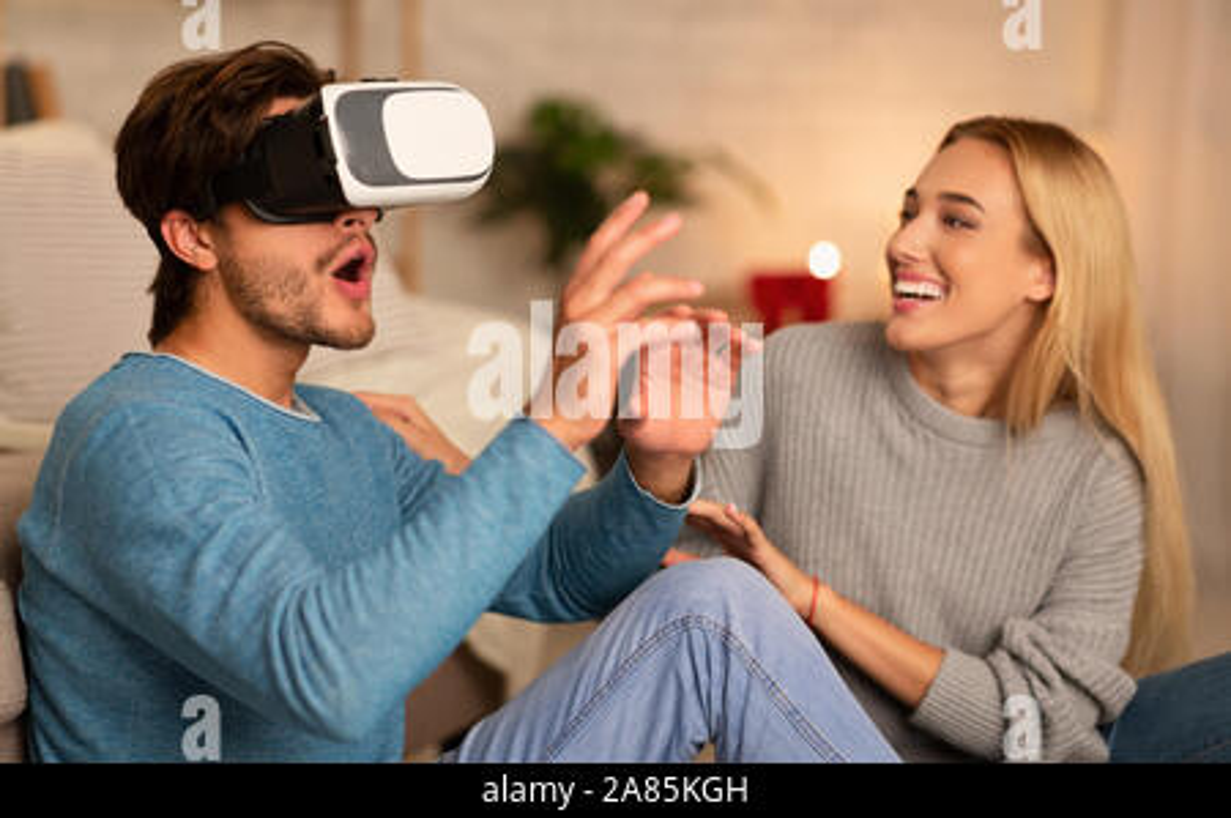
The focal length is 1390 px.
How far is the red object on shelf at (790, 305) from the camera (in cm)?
356.2
